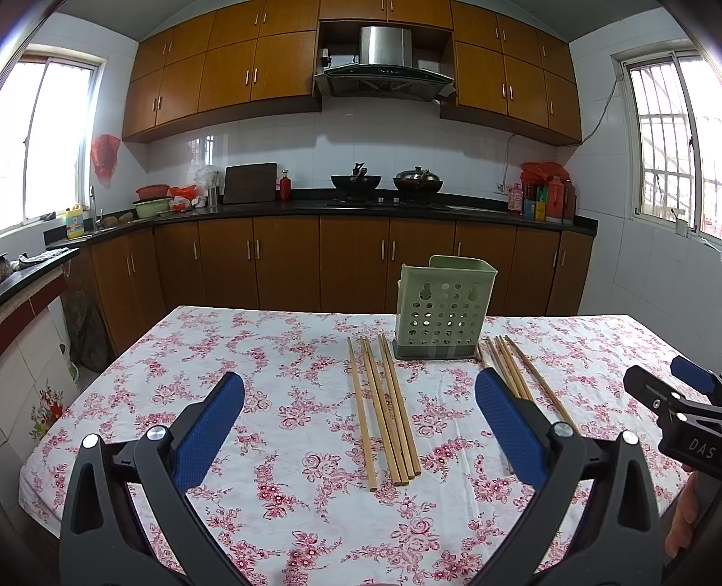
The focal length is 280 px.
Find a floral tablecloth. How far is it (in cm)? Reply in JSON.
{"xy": [280, 496], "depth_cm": 18.2}
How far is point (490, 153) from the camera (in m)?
1.787
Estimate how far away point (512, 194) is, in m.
1.820
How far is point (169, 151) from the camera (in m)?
1.729
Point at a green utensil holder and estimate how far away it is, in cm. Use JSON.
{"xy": [440, 311], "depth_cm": 36.4}
